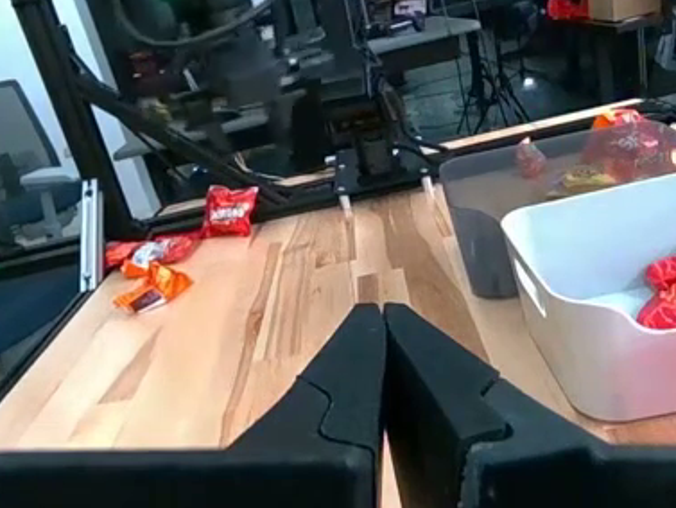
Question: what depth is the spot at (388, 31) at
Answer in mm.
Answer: 1208 mm

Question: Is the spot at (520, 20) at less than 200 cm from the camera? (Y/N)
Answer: N

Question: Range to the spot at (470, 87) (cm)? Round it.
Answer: 356 cm

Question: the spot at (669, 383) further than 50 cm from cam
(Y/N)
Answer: N

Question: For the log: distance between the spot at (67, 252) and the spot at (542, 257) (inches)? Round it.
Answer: 25 in

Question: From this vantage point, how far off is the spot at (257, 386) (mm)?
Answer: 435 mm

